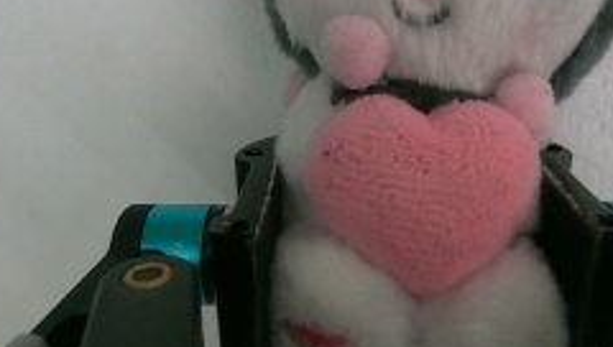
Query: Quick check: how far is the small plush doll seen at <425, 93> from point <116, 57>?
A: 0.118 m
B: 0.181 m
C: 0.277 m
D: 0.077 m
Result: D
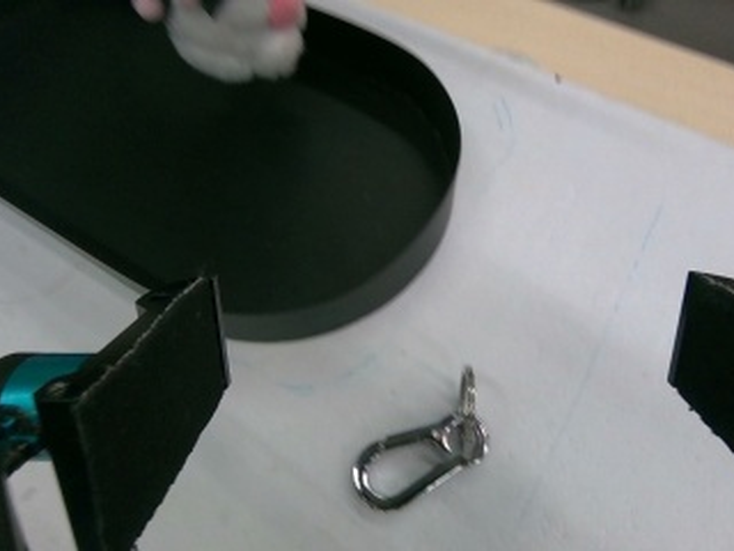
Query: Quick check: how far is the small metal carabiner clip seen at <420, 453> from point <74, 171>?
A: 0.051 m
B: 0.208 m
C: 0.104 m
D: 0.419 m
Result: B
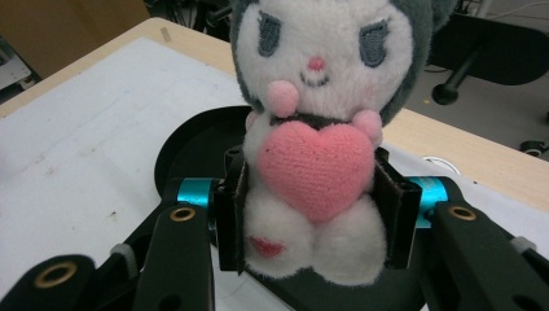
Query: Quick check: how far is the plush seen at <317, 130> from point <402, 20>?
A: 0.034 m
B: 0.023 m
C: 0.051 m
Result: A
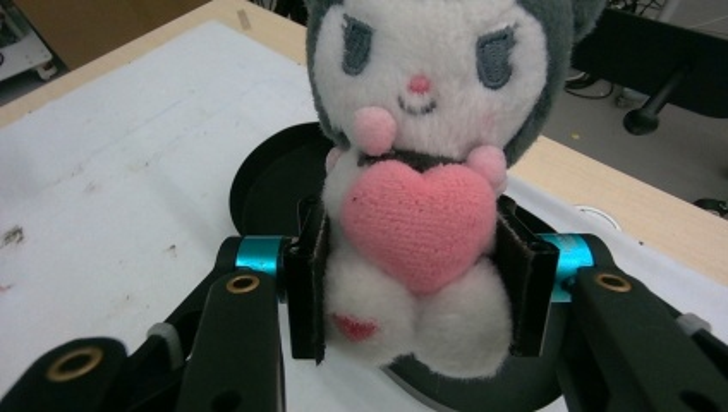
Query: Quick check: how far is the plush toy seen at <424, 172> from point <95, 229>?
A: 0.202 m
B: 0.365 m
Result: B
